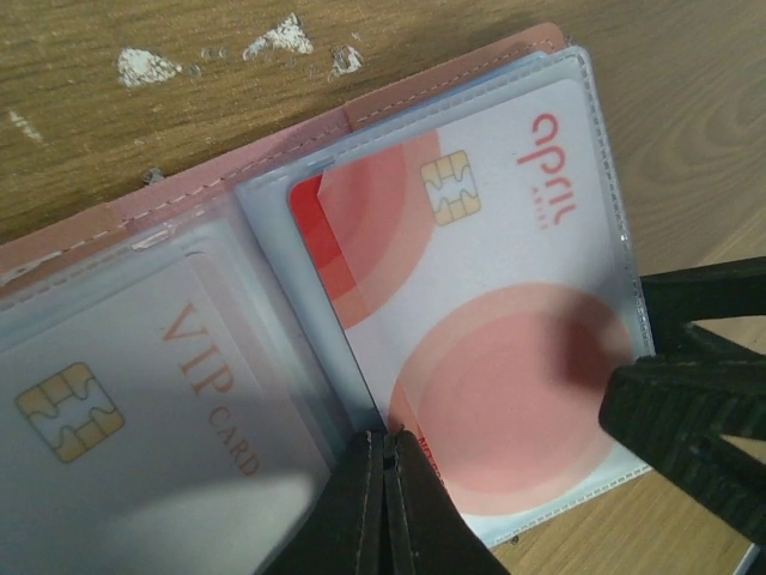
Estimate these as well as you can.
Query: Gust hitting the open card holder seen at (169, 210) on its outward-facing side: would it move right or left in the photo? Return JSON.
Result: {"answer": "right"}
Query: Turning the image 90 degrees counterclockwise, in which half would the open card holder seen at (169, 210) land, top or bottom? Return JSON.
Result: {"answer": "bottom"}
Query: Which way must the camera pan, left or right, for the VIP card seen at (133, 394) to leave the frame without ever passing the middle? Return JSON.
Result: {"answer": "right"}
Query: Does the VIP card seen at (133, 394) fall inside the left half of the frame? Return JSON.
Result: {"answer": "yes"}
